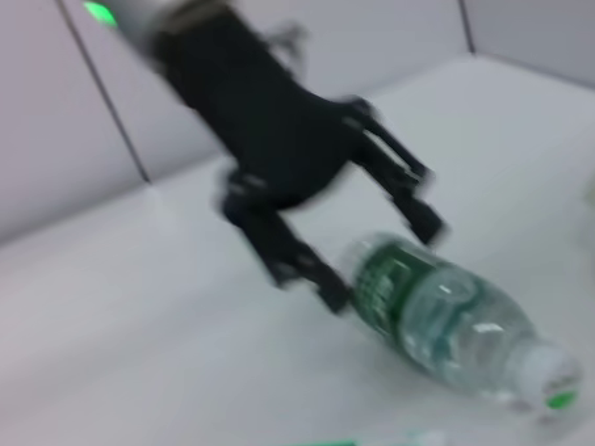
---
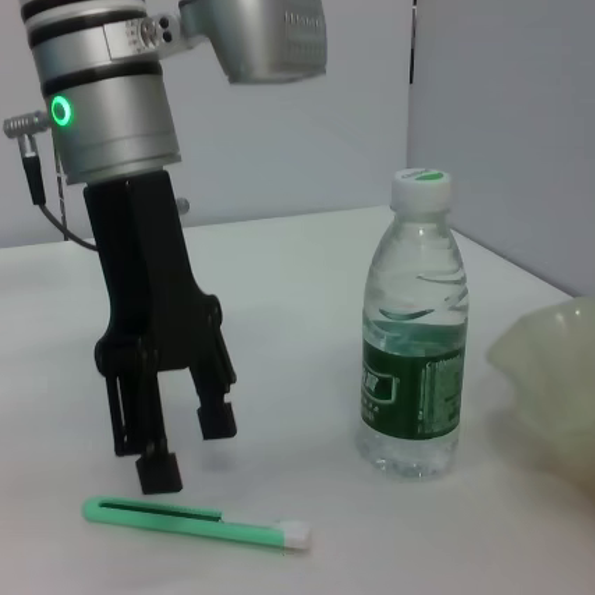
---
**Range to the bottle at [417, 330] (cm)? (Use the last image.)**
Approximately 46.8 cm.

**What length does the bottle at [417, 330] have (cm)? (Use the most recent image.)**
I'd put the bottle at [417, 330] at 18.1 cm.

